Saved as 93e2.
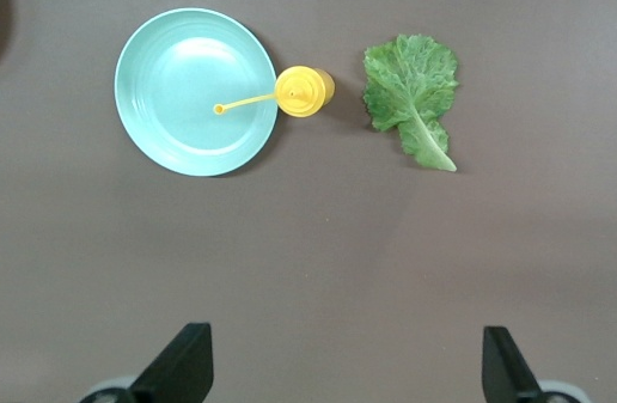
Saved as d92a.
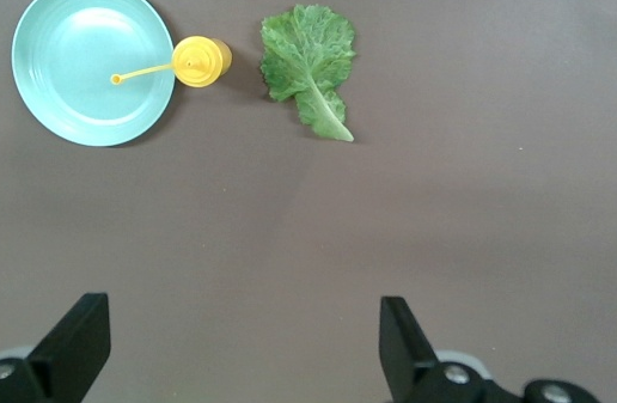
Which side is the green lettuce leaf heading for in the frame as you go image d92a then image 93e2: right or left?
right
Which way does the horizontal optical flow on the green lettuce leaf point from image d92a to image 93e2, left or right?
right
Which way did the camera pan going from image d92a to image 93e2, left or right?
left
